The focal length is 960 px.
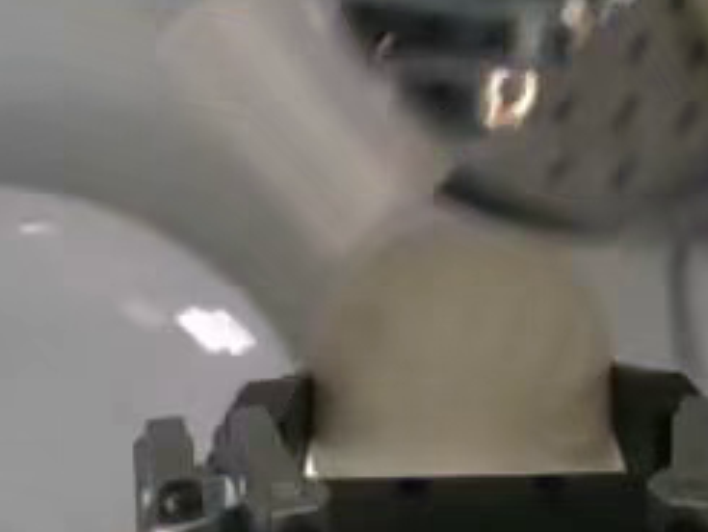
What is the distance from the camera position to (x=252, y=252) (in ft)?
1.521

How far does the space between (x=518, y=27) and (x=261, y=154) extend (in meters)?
0.115

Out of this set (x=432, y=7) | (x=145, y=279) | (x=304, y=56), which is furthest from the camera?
(x=145, y=279)

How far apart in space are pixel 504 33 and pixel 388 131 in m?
0.085

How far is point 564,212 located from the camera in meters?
0.332

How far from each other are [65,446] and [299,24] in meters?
0.265

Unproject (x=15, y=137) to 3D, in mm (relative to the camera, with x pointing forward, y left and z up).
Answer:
(440, 150, 58)

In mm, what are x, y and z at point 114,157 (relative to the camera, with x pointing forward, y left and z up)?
(448, 109, 50)

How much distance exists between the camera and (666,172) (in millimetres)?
339

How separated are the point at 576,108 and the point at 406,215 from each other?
0.097 m

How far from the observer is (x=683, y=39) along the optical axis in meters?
0.339

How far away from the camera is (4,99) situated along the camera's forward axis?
0.438 m

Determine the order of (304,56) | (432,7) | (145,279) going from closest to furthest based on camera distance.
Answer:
1. (304,56)
2. (432,7)
3. (145,279)

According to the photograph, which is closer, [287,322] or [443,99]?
[443,99]

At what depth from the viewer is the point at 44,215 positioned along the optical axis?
1.404ft

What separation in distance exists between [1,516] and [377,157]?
280 mm

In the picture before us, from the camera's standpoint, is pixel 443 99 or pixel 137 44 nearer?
pixel 443 99

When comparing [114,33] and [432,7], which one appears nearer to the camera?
[432,7]

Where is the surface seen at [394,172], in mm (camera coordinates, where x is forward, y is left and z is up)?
(272, -12, 27)

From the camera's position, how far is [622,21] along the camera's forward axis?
333 millimetres

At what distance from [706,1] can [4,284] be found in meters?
0.316

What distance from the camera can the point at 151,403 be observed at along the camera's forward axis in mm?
456

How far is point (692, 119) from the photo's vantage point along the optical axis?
34.2 cm
